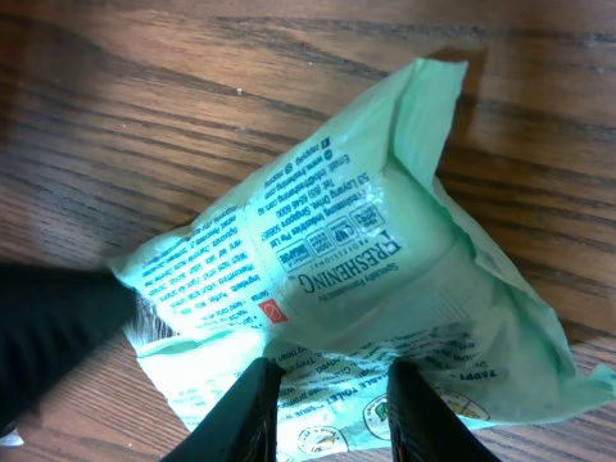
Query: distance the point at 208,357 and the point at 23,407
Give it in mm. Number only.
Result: 47
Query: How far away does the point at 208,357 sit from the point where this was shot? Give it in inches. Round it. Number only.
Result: 4
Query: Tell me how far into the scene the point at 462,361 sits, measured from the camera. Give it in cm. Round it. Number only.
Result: 8
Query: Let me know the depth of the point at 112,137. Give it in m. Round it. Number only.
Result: 0.12
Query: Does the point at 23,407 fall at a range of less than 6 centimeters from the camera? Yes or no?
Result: no
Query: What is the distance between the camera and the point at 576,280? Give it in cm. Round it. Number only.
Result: 8
